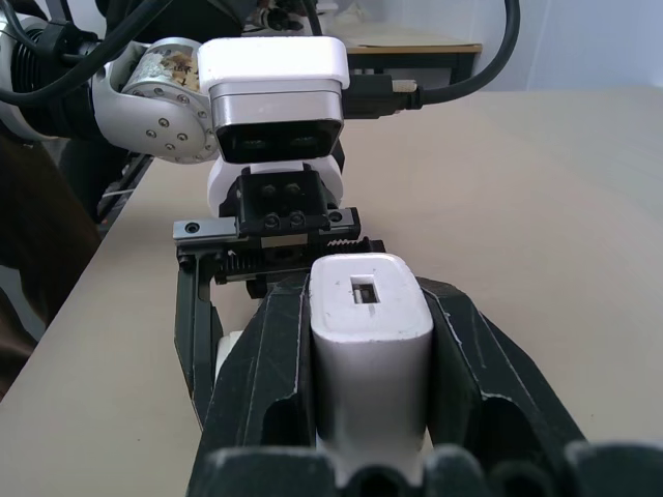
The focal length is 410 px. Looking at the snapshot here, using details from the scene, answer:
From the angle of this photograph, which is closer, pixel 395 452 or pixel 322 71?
pixel 395 452

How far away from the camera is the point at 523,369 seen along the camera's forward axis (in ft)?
0.205

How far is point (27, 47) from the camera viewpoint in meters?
0.216

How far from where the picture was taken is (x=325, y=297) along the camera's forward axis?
79 mm

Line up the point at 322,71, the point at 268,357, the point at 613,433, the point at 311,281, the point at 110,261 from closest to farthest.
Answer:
1. the point at 268,357
2. the point at 311,281
3. the point at 322,71
4. the point at 613,433
5. the point at 110,261

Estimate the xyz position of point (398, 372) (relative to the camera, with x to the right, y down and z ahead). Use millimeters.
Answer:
(12, 21, 70)

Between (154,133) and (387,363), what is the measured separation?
211mm

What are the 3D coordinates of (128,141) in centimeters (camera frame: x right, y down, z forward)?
(-11.4, -6.2, 23.5)

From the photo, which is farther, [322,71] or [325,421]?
[322,71]

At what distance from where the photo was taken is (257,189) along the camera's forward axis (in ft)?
0.560

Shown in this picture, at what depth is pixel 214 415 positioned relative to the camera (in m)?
0.057

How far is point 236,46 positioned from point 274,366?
0.330 feet

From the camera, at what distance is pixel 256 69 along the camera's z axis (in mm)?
120

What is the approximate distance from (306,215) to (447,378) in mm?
110

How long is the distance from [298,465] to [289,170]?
0.144m

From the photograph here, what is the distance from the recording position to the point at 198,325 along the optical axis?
148 millimetres

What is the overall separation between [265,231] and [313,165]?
4.6 cm

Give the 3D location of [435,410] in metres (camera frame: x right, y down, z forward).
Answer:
(0.019, 0.029, 0.072)

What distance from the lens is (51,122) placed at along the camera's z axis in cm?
23.5

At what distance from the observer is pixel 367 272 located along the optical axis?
0.087m

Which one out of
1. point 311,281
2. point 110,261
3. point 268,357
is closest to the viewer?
point 268,357

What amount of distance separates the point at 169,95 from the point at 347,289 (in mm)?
182

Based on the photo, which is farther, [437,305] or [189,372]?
[189,372]
